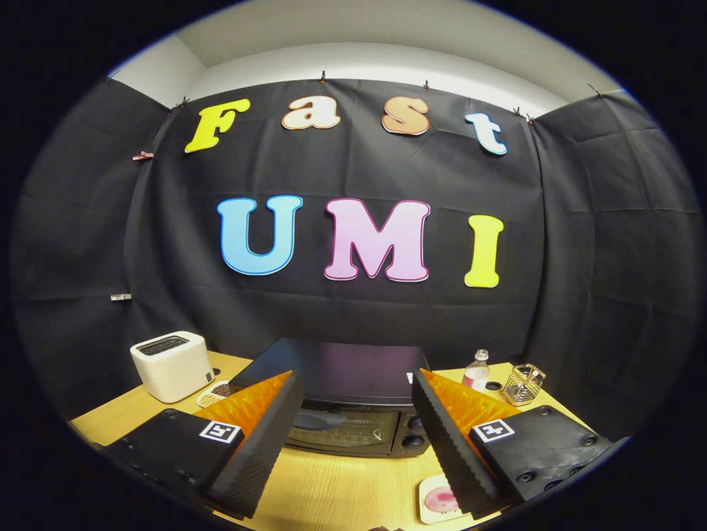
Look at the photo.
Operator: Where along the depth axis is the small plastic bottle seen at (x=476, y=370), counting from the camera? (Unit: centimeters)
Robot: ~43.4 centimeters
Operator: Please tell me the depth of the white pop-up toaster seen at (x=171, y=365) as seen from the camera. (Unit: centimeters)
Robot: ~38.6 centimeters
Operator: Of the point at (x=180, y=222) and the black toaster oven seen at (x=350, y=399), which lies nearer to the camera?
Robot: the black toaster oven seen at (x=350, y=399)
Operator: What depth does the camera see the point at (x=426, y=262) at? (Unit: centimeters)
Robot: ~82.7 centimeters
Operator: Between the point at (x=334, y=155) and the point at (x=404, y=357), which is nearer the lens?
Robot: the point at (x=404, y=357)
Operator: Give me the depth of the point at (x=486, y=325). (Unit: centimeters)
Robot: ~83.6 centimeters
